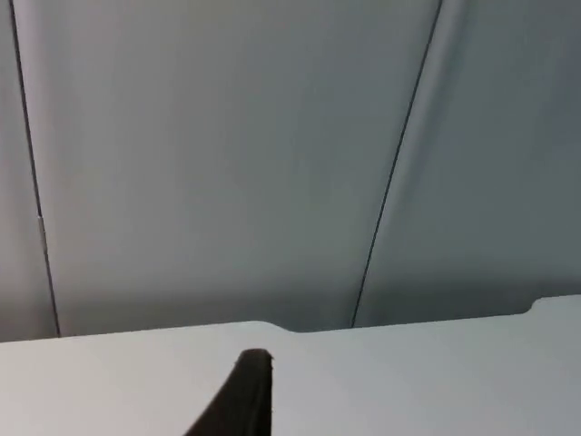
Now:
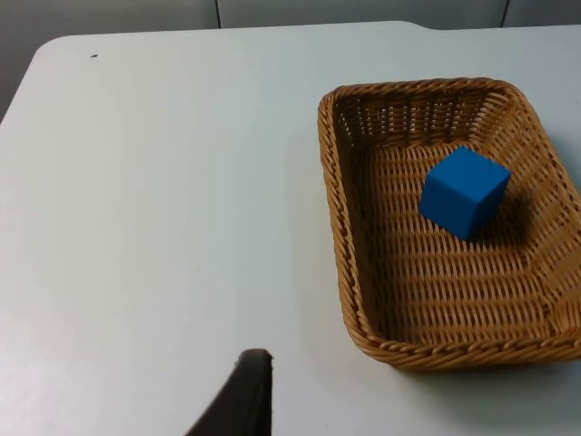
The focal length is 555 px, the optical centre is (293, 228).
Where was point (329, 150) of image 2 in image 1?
out of view
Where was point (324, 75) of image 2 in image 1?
[184, 411]
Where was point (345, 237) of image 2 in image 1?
out of view
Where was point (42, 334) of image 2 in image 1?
out of view
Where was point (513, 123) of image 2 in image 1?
out of view
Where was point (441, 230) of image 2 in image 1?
out of view
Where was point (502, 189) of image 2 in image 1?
out of view
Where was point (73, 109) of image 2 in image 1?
out of view
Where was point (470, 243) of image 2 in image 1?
out of view
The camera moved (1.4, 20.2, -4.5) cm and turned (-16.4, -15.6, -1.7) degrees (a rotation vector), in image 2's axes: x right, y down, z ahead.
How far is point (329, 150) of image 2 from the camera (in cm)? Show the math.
In image 1: out of view, so can't triangulate
Depth by eye ≈ 49.3 cm
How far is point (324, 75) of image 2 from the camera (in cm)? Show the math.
In image 1: (184, 411)
Lens distortion: small
With the camera's turn undone = (184, 411) rotated by (16.4, 15.6, 1.7) degrees = (336, 243)
Shift in y = 243 − 75 = 168 px
Pixels from centre = 243 − 228 = 15 px
Depth = (focal length × move down − pixels from centre × move ahead) ÷ shift = (555 × 20.2 − 15 × (-4.5)) ÷ 168 = (11211 − (-67.5)) ÷ 168 = 11278.5 ÷ 168 = 67.1 cm
